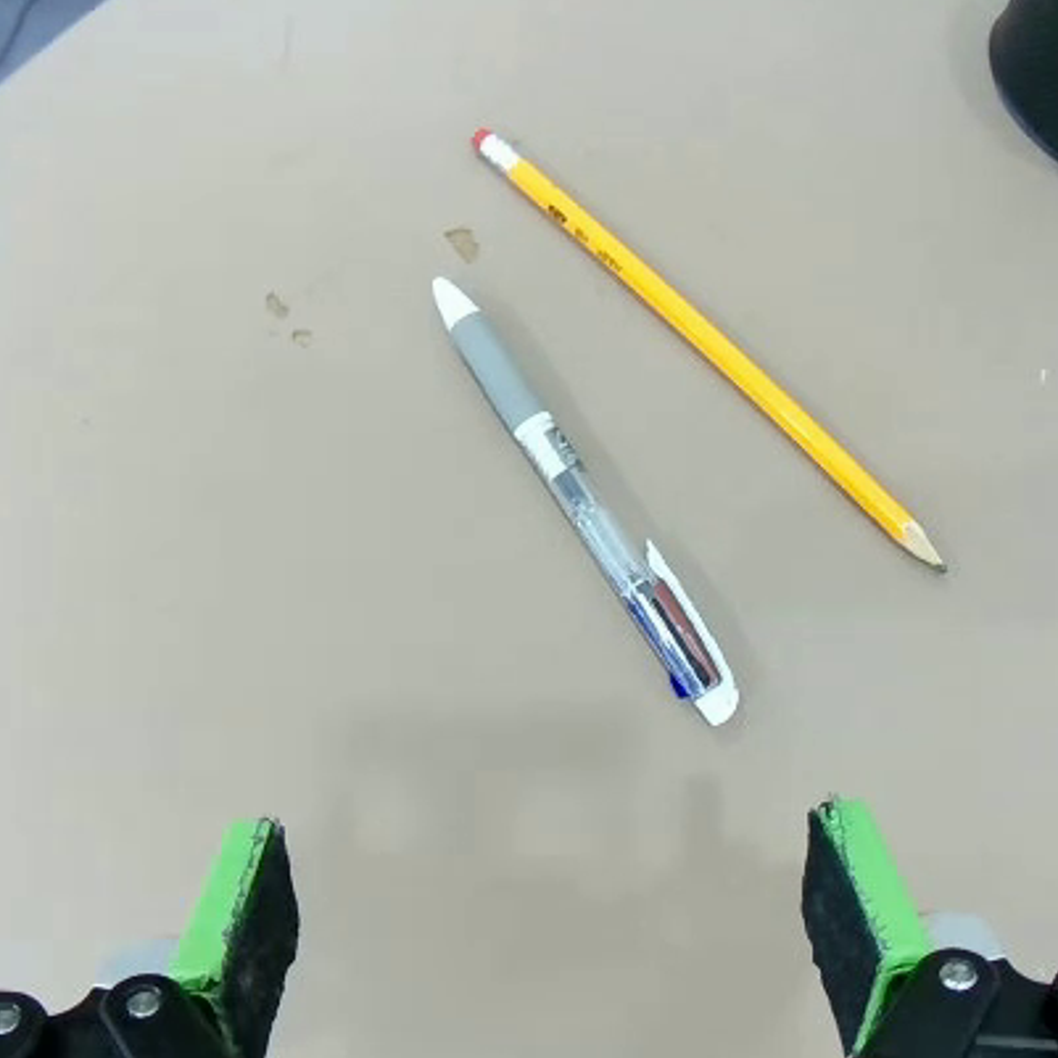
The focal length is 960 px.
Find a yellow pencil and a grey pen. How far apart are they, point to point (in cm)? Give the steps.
Yellow pencil: pixel (602, 244), depth ≈ 25.4 cm
Grey pen: pixel (671, 626), depth ≈ 23.8 cm
Difference in the image plane ≈ 10.6 cm
Depth difference = 25.4 − 23.8 = 1.6 cm
Straight-line distance = √(difference in the image plane² + depth difference²) = √(10.6² + 1.6²) = 10.7 cm
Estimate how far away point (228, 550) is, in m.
0.264
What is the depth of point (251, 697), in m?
0.258
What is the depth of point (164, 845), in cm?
25.7
